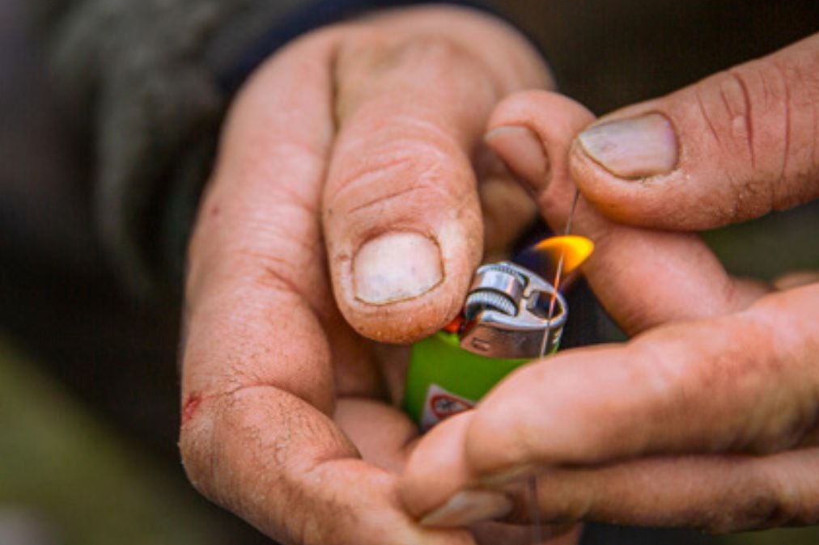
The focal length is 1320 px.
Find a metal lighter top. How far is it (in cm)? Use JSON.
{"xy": [511, 313], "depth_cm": 18.8}
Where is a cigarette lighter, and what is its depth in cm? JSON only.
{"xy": [482, 343], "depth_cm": 19.0}
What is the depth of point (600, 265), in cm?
20.0
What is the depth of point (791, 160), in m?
0.19
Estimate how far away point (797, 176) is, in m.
0.19
